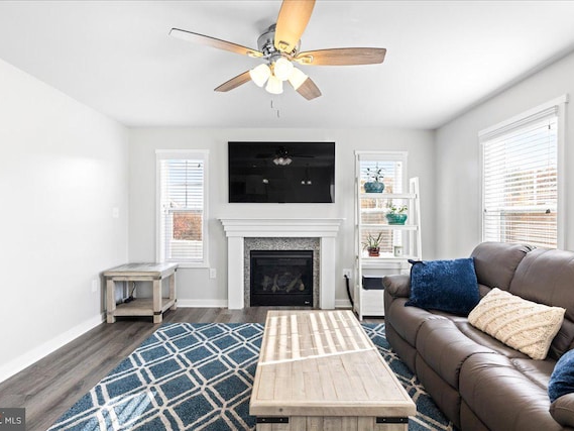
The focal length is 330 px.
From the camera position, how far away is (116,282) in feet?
13.6

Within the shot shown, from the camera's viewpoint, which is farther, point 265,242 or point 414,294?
point 265,242

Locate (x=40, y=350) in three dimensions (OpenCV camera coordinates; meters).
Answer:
(-2.20, 1.21, 2.89)

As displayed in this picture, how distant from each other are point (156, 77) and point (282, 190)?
2.17 m

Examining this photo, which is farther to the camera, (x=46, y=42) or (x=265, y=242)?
(x=265, y=242)

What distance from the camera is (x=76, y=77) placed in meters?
2.83

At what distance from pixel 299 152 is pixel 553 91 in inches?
106

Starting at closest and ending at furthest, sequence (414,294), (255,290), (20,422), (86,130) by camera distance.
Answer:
(20,422) → (414,294) → (86,130) → (255,290)

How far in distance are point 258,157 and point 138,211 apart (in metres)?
1.83

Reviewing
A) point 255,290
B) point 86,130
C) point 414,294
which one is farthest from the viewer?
point 255,290

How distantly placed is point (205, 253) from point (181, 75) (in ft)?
8.09

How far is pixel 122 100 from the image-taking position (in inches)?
134

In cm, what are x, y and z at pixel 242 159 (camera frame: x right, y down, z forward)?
(-61, -76, 450)

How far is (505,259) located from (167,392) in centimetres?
270

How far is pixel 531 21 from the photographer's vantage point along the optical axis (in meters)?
2.06

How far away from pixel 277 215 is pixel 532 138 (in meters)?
2.85

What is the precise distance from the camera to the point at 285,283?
4.59 m

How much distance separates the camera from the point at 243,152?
4494mm

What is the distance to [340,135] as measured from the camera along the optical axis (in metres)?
4.58

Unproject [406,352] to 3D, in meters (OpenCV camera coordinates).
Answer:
(0.94, 1.09, 2.65)

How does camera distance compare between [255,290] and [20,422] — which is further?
[255,290]

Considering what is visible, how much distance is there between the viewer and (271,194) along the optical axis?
178 inches

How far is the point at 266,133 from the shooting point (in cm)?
454
